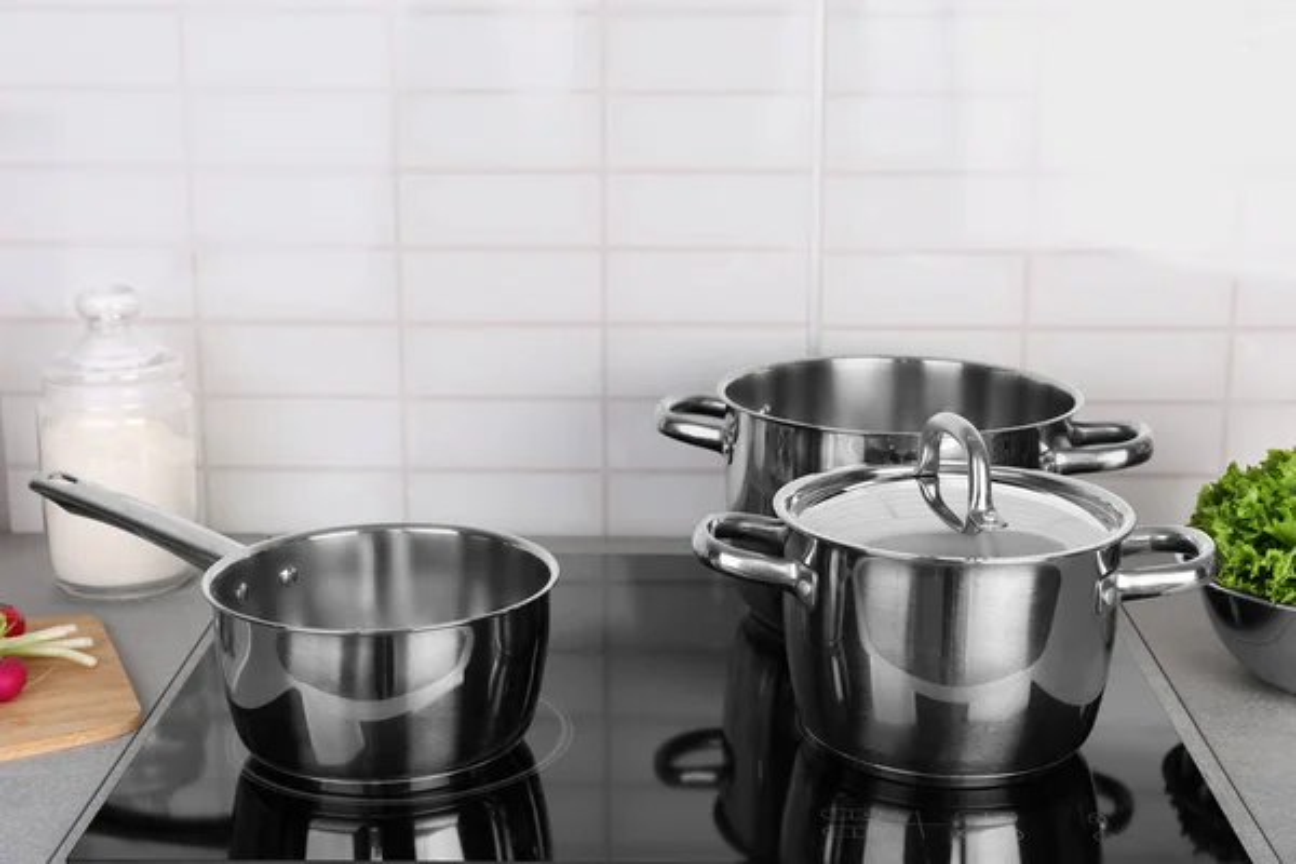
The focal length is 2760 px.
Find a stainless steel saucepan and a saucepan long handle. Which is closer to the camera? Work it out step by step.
Stainless steel saucepan: pixel (363, 638), depth ≈ 136.8 cm
Saucepan long handle: pixel (137, 519), depth ≈ 154.4 cm
Compare the depths: 136.8 < 154.4
Answer: stainless steel saucepan
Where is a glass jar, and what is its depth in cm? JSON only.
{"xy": [117, 448], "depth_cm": 168.3}
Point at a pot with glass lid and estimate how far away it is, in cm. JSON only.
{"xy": [953, 608], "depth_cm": 135.9}
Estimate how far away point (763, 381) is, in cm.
170.3
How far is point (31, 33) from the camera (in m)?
1.735
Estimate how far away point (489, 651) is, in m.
1.396
